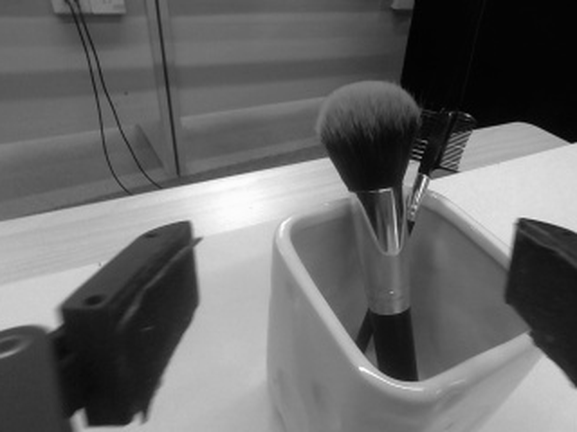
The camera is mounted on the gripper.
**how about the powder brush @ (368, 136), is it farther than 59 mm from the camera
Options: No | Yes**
Yes

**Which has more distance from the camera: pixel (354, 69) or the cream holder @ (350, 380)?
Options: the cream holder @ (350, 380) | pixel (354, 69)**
pixel (354, 69)

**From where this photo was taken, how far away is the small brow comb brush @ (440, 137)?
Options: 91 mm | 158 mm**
158 mm

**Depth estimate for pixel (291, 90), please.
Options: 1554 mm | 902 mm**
1554 mm

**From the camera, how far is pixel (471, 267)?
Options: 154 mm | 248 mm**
154 mm

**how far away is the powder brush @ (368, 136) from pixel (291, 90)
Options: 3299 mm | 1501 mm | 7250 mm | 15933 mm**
1501 mm

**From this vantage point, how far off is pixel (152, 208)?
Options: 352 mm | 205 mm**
352 mm

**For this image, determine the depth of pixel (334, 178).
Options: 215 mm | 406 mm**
406 mm

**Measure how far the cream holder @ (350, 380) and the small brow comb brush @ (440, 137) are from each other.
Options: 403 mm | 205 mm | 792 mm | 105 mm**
105 mm

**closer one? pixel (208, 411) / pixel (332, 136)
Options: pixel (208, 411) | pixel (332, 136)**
pixel (332, 136)

